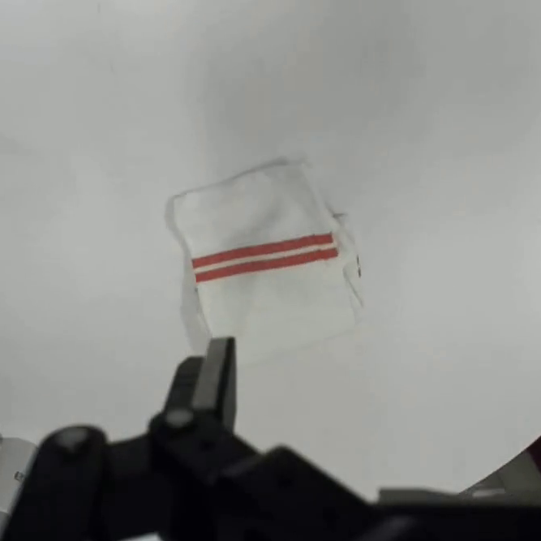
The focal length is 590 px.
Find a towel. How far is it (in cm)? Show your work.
Position in the image: (271, 282)
Opposite edges: (185, 287), (351, 234)
Size in the image = √((351 − 185)² + (287 − 234)²) = 174 px
Actual size ≈ 17.5 cm
Distance from the camera = focal length × actual size / size in the image = 590 × 17.5 / 174 = 59.3 cm
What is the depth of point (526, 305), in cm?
61.0
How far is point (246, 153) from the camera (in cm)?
53.1
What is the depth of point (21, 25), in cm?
46.7
